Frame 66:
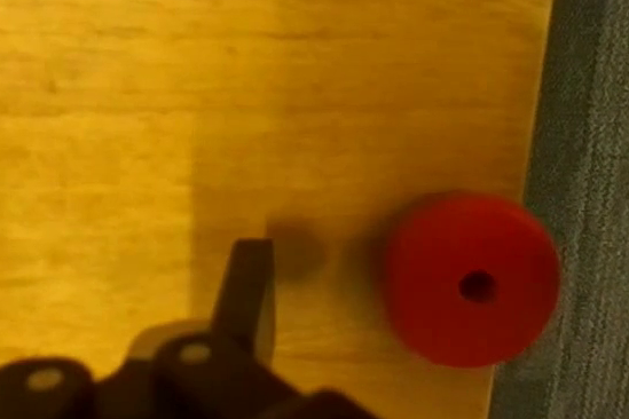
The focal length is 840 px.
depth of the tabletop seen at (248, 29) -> Roughly 16.1 centimeters.
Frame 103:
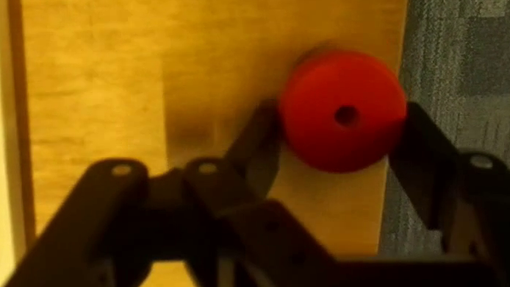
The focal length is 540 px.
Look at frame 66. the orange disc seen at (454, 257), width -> Roughly 3.7 centimeters.
